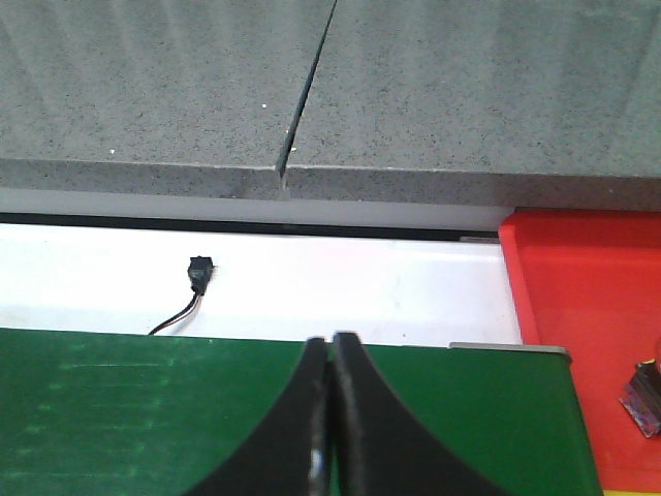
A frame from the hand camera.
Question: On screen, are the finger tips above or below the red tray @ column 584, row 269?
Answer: below

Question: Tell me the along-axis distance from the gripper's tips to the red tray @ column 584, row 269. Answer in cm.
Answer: 34.6cm

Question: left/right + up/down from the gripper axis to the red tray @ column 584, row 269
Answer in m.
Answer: right 0.237m / down 0.128m

